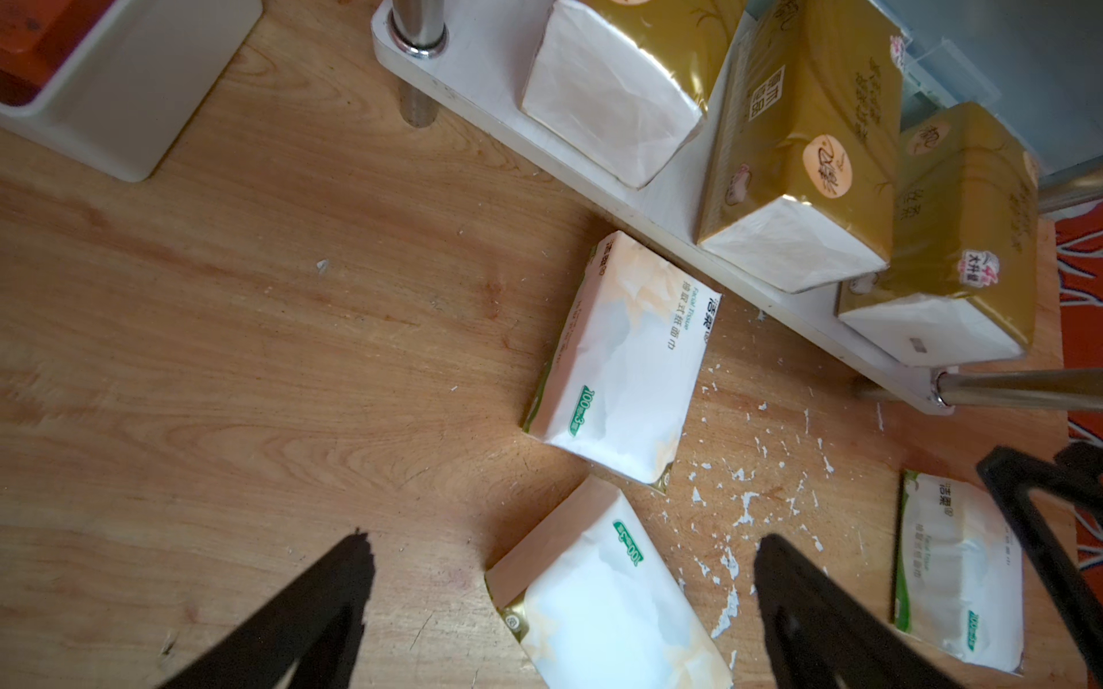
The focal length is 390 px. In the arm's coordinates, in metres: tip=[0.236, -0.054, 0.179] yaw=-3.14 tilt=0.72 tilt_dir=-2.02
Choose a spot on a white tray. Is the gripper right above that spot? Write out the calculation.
White tray: pixel (473, 80)
Going straight down, the gripper lands at: (465, 459)
Offset right in the image: about -0.012 m (measured in the arm's xy plane; from this camera angle, the point appears right of the landing spot)
Offset up in the image: about 0.199 m
Image right, in the arm's axes = (cos(yaw), sin(yaw)) = (cos(-3.14), sin(-3.14)) = (-1.000, -0.002)
Image up, in the arm's axes = (-sin(yaw), cos(yaw)) = (0.002, -1.000)
Move = offset right * image right + offset up * image up = -0.012 * (-1.000, -0.002) + 0.199 * (0.002, -1.000) = (0.012, -0.199) m
New position = tip + move = (0.236, -0.054) + (0.012, -0.199) = (0.248, -0.253) m
Length of the move = sqrt(0.012^2 + (-0.199)^2) = 0.199 m
Lined up (within 0.02 m)? 0.199 >= 0.02, so no
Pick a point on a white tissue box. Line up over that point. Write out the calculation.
White tissue box: pixel (592, 604)
Going straight down, the gripper lands at: (465, 459)
Offset right in the image: about 0.063 m
Offset up in the image: about -0.067 m
Image right, in the arm's axes = (cos(yaw), sin(yaw)) = (cos(-3.14), sin(-3.14)) = (-1.000, -0.002)
Image up, in the arm's axes = (-sin(yaw), cos(yaw)) = (0.002, -1.000)
Move = offset right * image right + offset up * image up = 0.063 * (-1.000, -0.002) + (-0.067) * (0.002, -1.000) = (-0.063, 0.067) m
New position = tip + move = (0.236, -0.054) + (-0.063, 0.067) = (0.173, 0.013) m
Length of the move = sqrt((-0.063)^2 + 0.067^2) = 0.092 m
Lined up to begin with (within 0.02 m)? 0.092 >= 0.02, so no
